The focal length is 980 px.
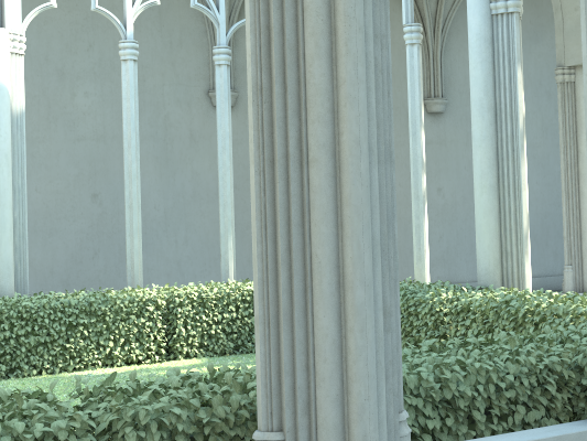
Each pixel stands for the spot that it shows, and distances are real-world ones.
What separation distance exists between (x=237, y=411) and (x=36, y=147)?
12.3 metres

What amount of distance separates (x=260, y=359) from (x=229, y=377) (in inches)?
21.6

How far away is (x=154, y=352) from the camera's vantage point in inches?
457

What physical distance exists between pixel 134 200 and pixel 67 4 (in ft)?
17.8

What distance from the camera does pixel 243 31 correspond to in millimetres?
17895

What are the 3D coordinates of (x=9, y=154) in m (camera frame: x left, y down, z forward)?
(3.34, -0.78, 11.73)

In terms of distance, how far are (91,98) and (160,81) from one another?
1.25m

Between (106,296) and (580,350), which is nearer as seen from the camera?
(580,350)

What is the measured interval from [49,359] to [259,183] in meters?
7.73

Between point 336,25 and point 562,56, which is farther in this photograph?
point 562,56

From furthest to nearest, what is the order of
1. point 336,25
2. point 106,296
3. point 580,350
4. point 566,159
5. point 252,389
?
point 566,159
point 106,296
point 580,350
point 252,389
point 336,25

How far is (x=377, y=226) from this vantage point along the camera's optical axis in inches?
165

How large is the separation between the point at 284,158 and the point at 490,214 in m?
6.48

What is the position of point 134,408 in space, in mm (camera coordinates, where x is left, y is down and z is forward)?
(688, 817, 4348)

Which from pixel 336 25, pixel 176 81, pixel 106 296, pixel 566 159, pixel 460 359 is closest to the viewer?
pixel 336 25

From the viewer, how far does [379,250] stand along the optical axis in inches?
166

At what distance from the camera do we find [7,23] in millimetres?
11864

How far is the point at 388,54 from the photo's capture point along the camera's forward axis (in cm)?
444

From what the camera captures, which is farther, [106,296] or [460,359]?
[106,296]

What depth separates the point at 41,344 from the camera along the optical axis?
36.8ft

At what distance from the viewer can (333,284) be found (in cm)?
408

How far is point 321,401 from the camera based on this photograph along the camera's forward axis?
4.09m

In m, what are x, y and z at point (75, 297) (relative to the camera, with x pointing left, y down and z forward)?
(2.50, 0.87, 11.46)
